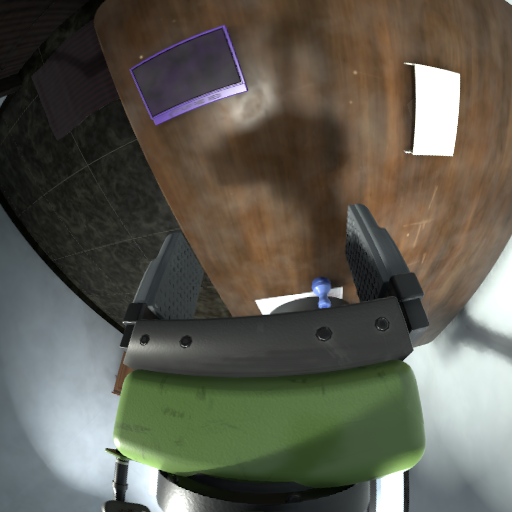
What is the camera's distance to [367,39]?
107 millimetres

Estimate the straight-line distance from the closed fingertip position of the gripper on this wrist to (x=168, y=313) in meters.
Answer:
0.068

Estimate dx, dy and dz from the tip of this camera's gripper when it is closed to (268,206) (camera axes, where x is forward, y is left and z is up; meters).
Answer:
(0.111, -0.007, 0.047)

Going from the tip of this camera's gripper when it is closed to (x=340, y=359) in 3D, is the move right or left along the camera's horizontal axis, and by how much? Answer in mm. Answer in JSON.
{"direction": "right", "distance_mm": 16}

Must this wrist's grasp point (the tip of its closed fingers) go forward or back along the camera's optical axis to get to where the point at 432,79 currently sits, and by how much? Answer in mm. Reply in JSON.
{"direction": "back", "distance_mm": 20}

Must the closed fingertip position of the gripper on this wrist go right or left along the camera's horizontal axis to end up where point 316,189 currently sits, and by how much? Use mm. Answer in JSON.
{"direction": "right", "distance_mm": 58}

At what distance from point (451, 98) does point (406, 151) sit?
0.270ft

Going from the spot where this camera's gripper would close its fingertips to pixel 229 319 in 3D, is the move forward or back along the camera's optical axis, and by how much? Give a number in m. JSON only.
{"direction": "back", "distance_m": 0.061}

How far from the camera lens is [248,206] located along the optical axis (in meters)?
0.243

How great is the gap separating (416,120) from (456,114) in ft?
0.185

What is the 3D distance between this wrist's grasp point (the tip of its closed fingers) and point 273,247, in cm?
15.6

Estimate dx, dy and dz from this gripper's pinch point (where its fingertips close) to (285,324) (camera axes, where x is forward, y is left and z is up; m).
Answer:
(-0.067, -0.003, -0.028)

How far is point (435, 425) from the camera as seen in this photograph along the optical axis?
453mm

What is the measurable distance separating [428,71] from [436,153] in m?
0.088

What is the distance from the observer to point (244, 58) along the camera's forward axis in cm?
13.3

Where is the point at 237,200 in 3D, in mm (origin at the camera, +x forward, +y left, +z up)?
(238, 20, 60)

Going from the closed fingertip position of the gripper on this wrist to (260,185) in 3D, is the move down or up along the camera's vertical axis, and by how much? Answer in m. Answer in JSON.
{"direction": "up", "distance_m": 0.065}

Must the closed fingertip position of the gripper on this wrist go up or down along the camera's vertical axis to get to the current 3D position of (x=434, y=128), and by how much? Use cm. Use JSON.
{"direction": "up", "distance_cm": 11.8}

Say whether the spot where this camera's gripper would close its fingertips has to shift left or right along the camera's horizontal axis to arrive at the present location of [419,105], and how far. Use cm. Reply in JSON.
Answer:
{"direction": "right", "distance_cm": 14.5}

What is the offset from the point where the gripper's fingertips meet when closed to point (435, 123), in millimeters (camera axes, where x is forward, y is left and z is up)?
(11, -170, 122)
